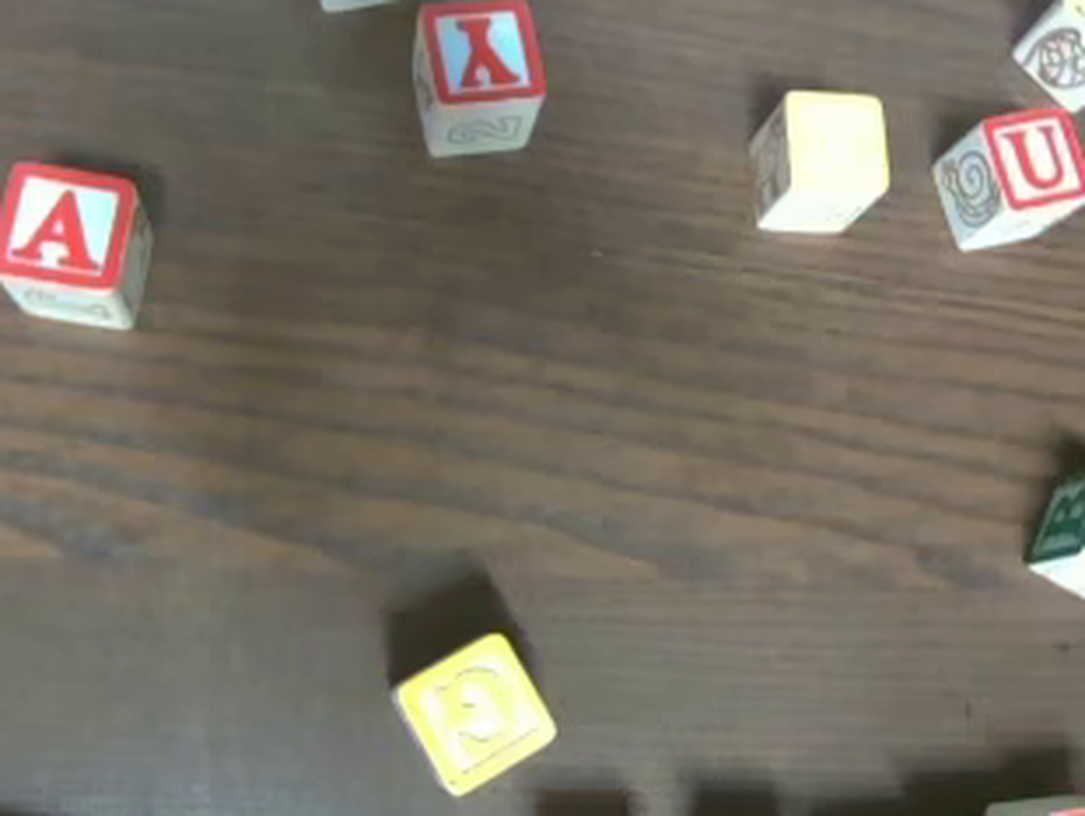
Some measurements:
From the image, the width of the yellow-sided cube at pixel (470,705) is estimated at 3 centimeters.
